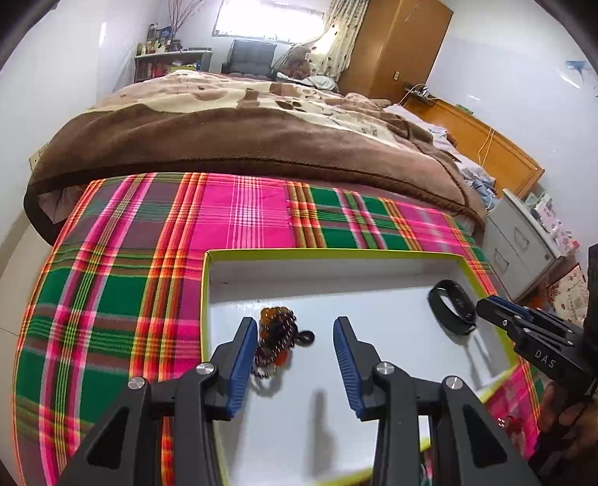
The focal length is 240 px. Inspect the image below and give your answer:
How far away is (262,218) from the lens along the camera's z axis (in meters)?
0.236

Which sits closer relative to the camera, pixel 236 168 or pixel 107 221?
pixel 107 221

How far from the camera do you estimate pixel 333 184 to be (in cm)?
59.4

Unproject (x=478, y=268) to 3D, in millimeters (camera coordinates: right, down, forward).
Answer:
(285, 34, 297)

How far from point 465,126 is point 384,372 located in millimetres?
1916

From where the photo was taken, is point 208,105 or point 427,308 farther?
point 208,105

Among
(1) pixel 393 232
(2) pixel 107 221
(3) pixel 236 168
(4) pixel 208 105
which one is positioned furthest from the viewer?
(4) pixel 208 105

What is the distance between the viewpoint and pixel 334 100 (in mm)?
1133

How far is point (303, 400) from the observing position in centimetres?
12.3

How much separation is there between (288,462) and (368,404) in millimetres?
83

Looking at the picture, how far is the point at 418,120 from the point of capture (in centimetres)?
144.8

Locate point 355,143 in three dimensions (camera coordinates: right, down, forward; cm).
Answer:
(18.2, -32.5, 70.9)

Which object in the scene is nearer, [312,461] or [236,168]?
[312,461]

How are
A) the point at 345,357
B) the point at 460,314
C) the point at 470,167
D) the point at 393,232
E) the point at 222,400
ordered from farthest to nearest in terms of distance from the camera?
the point at 470,167 > the point at 393,232 > the point at 460,314 > the point at 345,357 > the point at 222,400

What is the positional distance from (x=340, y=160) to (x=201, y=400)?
64.0cm

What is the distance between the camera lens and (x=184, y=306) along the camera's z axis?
14.9 cm

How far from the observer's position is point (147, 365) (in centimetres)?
11.1

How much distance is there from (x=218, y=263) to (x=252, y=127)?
21.29 inches

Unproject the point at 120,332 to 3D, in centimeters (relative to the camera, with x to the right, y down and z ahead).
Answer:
(-12.1, 5.8, 11.8)

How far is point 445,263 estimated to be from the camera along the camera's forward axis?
23.3 centimetres

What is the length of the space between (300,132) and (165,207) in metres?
0.522

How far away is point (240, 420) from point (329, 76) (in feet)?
9.616

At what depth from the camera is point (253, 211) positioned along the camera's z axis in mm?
240
